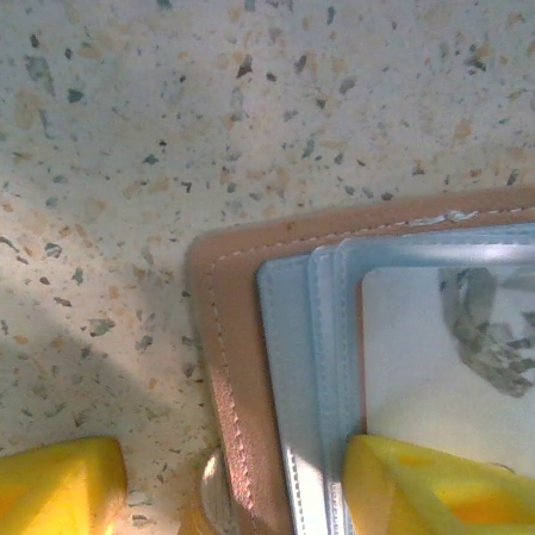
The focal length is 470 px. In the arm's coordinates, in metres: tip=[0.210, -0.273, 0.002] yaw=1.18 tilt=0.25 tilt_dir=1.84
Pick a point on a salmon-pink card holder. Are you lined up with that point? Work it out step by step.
Salmon-pink card holder: at (232, 358)
Spot straight below the gripper: (231, 455)
Gap right in the picture ≈ -0.001 m
Gap up in the picture ≈ 0.023 m
Picture right, in the arm's axes = (cos(yaw), sin(yaw)) = (cos(1.18), sin(1.18)) = (0.381, 0.925)
Picture up, in the arm's axes = (-sin(yaw), cos(yaw)) = (-0.925, 0.381)
Move = gap right * picture right + gap up * picture up = -0.001 * (0.381, 0.925) + 0.023 * (-0.925, 0.381) = (-0.022, 0.008) m
Target = tip + move = (0.210, -0.273) + (-0.022, 0.008) = (0.188, -0.265) m
Distance to move = sqrt((-0.022)^2 + 0.008^2) = 0.023 m
Lined up (within 0.02 m)? 0.023 >= 0.02, so no
